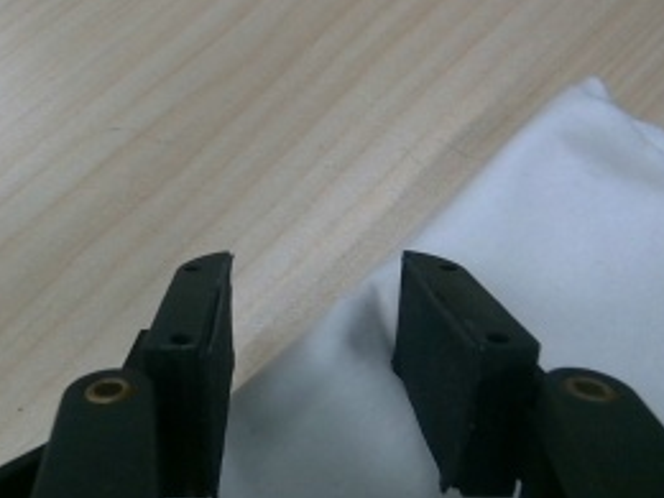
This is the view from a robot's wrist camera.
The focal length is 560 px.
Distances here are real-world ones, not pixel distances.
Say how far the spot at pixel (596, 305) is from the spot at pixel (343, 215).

~6.0 centimeters

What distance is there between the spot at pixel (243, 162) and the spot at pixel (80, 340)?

~6.3 centimeters

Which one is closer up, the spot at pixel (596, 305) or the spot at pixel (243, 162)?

The spot at pixel (596, 305)

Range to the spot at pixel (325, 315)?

~13.0 centimeters

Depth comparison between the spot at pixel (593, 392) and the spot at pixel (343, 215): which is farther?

The spot at pixel (343, 215)

